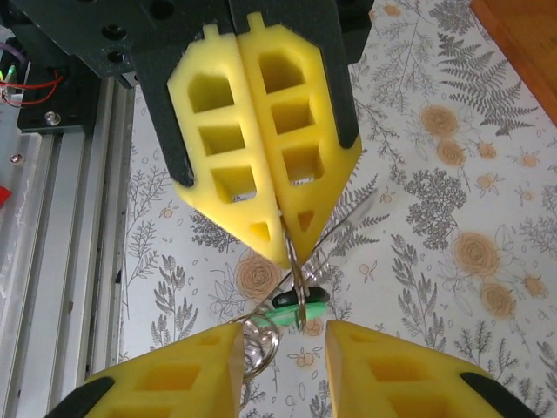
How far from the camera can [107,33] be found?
9.5 cm

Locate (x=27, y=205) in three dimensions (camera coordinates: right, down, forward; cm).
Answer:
(-22.8, -0.3, 30.2)

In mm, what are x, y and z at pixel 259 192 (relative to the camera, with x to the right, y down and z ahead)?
(-6, -4, 89)

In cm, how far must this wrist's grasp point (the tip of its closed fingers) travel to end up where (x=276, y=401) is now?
19.0

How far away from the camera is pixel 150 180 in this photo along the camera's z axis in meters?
0.319

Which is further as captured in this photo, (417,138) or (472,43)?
(472,43)

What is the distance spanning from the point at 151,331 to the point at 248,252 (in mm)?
98

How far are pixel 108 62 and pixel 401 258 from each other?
0.875 feet

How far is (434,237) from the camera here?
308 mm

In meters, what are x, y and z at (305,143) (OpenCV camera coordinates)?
(0.006, -0.017, 0.089)

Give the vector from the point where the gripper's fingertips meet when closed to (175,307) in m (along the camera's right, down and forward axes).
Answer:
(-0.087, 0.044, 0.181)

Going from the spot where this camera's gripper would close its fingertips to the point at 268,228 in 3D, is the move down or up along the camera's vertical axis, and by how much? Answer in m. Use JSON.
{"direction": "up", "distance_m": 0.030}

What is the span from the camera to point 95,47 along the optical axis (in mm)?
98

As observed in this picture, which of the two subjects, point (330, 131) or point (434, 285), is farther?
point (434, 285)

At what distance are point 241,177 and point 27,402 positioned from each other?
0.894ft

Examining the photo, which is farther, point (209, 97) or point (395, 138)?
point (395, 138)

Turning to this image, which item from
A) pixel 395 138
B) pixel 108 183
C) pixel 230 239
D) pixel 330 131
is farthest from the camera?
pixel 395 138

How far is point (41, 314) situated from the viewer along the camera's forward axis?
0.878ft

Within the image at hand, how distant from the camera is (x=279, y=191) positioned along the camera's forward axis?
0.295ft

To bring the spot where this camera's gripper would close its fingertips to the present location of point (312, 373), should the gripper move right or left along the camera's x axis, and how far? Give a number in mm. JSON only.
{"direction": "right", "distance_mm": 22}

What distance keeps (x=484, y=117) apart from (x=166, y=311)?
1.232 ft

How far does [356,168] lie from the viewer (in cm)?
33.4

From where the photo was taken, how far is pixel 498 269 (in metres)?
0.298

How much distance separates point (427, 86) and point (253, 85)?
360mm

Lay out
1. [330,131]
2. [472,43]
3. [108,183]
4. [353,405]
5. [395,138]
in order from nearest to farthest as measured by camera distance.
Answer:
1. [353,405]
2. [330,131]
3. [108,183]
4. [395,138]
5. [472,43]

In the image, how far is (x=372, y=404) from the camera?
5.5 centimetres

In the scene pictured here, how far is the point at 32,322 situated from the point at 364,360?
11.63 inches
